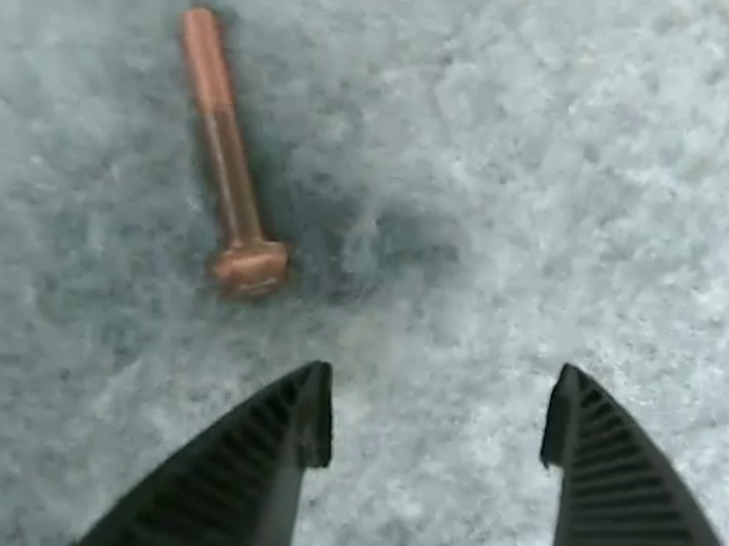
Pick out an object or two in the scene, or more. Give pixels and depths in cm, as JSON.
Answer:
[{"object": "bolt", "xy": [227, 151], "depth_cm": 15.5}]

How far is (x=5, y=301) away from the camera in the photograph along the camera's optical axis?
153mm

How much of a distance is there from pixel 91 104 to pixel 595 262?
12.7cm

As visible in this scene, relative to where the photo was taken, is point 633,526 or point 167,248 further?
point 167,248

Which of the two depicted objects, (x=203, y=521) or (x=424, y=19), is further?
(x=424, y=19)

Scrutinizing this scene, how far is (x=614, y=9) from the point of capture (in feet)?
0.546

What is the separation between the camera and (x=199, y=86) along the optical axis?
6.18 inches

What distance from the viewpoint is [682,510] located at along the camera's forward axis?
0.087 metres

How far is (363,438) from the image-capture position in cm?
15.6

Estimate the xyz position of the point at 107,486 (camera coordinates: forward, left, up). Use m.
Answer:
(0.152, 0.057, -0.047)

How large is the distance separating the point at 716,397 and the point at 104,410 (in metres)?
0.145

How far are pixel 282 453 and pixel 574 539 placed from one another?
4.3cm

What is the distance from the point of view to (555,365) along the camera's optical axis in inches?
6.28

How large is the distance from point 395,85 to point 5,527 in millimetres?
133

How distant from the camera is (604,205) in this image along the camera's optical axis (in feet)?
0.533

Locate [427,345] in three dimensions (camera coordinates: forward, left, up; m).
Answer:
(0.158, -0.015, -0.017)

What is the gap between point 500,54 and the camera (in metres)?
0.163
